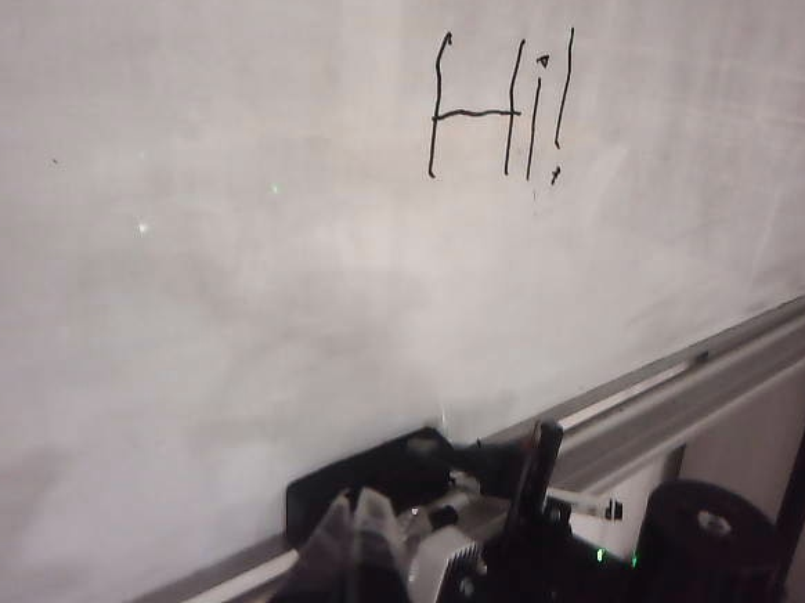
Left/right offset of the whiteboard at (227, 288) with respect to the end effector (millimetres)?
left: 94 mm
How far must the end effector move forward until its tips are level with the whiteboard (millimetres)?
234 mm
